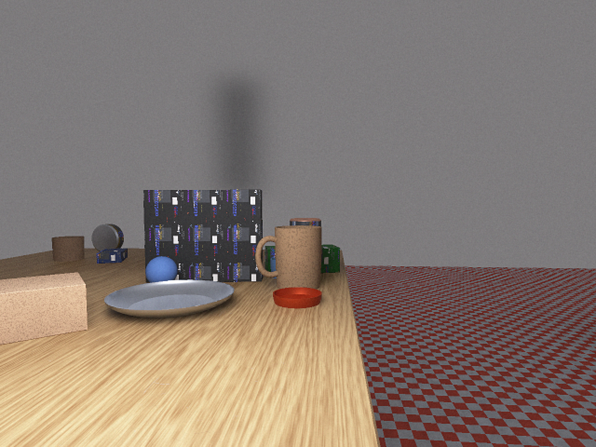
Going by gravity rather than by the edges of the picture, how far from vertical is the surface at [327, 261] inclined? 0°
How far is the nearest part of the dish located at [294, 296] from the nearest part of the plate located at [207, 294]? 0.057 m
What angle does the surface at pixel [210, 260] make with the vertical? 0°
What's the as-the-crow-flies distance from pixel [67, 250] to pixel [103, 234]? 0.146 m
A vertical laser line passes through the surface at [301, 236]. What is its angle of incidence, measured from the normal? 90°
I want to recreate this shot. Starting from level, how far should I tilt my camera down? 3°
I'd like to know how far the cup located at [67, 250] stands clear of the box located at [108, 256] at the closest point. 0.052 m
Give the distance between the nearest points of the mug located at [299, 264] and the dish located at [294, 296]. 0.027 m
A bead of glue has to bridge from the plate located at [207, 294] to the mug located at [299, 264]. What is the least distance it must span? 0.064 m
